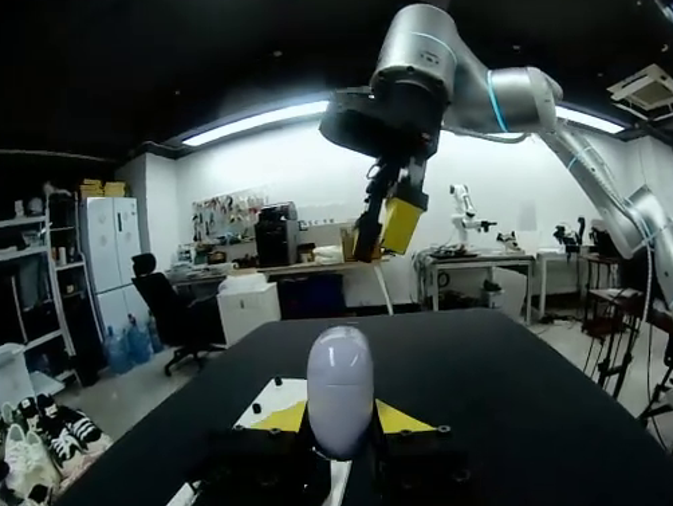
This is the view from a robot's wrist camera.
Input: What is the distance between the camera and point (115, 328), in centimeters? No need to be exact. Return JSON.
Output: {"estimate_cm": 235}
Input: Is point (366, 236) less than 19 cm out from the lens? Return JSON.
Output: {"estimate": false}
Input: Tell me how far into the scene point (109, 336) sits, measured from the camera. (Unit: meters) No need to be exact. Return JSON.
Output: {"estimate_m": 2.07}
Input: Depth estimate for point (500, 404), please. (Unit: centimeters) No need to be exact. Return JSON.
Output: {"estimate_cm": 29}
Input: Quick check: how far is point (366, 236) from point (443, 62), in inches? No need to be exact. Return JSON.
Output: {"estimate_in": 9}
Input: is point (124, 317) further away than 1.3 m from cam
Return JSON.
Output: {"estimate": true}
